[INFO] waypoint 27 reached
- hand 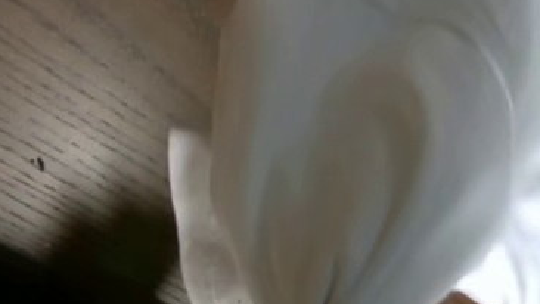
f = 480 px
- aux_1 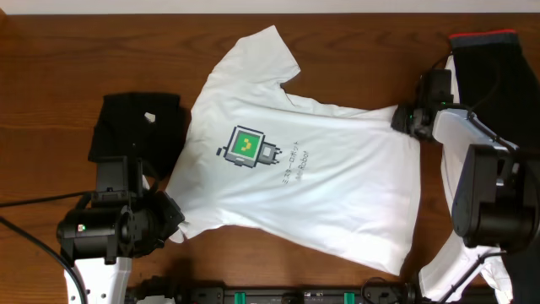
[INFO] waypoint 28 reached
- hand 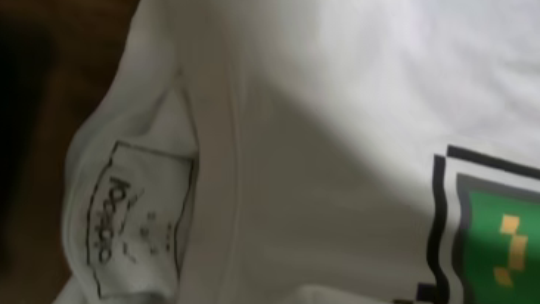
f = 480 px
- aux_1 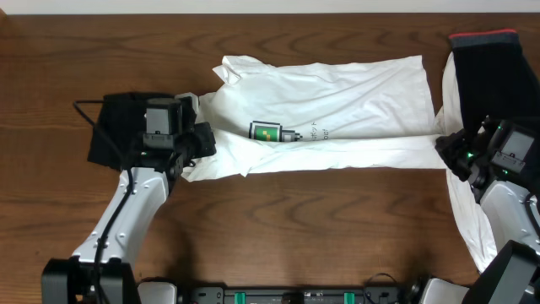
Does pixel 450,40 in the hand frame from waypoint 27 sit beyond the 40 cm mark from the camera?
no

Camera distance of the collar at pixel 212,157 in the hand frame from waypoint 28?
approx. 18.6 cm

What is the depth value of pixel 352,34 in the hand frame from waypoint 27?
approx. 23.8 cm

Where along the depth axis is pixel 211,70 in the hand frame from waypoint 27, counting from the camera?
approx. 23.5 cm

